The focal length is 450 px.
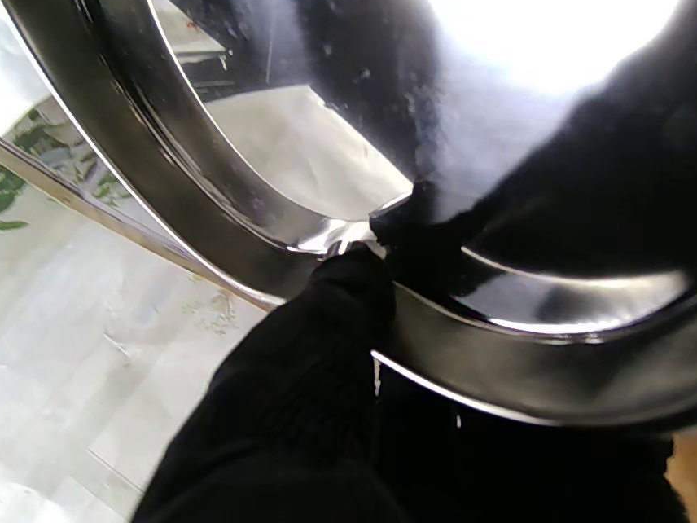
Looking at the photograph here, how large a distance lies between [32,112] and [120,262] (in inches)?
19.03

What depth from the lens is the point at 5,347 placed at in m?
0.839

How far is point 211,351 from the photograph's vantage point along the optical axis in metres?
0.772

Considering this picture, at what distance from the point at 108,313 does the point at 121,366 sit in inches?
4.16

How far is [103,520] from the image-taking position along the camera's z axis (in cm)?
69.1

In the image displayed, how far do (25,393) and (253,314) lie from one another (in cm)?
39.5

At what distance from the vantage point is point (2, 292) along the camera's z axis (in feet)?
2.909

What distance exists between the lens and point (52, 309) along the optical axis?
853 mm

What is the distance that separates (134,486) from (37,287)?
420mm

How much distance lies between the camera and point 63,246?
2.971 ft

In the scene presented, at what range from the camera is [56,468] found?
733 mm

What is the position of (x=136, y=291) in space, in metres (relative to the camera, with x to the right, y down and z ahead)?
(-0.374, 0.054, 0.841)

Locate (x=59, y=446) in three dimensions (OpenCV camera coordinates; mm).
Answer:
(-454, 293, 747)

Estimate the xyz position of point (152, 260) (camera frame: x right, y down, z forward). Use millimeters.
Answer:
(-354, -1, 862)

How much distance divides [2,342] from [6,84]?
2.543 feet

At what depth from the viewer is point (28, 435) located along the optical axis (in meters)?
0.765

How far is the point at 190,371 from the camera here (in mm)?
763
